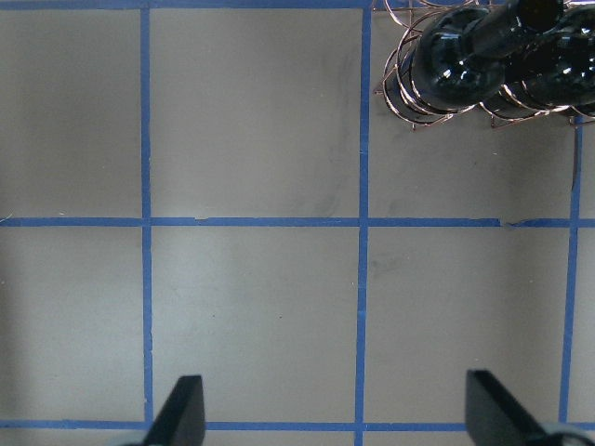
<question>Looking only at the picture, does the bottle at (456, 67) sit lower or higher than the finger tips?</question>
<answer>The bottle at (456, 67) is higher in the picture.</answer>
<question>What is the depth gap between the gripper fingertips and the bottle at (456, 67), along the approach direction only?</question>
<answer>Something like 154 millimetres.</answer>
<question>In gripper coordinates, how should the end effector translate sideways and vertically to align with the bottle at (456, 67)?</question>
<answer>It's 97 millimetres to the right and 154 millimetres up.</answer>
